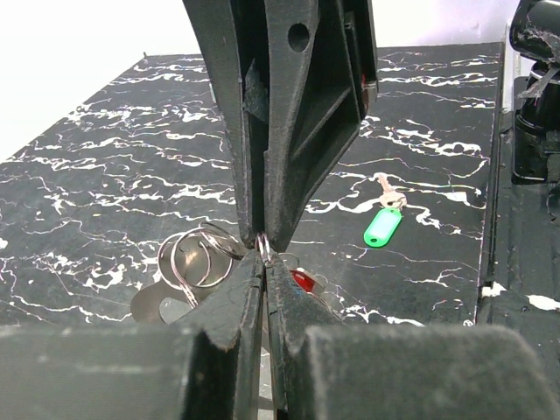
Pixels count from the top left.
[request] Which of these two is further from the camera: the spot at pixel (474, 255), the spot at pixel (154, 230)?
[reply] spot at pixel (154, 230)
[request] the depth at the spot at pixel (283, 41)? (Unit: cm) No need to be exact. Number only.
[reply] 13
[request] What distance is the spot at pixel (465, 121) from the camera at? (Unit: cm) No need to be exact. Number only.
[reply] 45
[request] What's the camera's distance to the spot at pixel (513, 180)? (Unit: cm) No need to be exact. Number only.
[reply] 37
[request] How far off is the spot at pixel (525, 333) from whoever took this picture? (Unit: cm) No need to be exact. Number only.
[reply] 26
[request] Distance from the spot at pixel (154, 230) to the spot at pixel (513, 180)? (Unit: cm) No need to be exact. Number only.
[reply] 37
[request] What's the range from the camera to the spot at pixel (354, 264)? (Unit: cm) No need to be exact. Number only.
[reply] 33
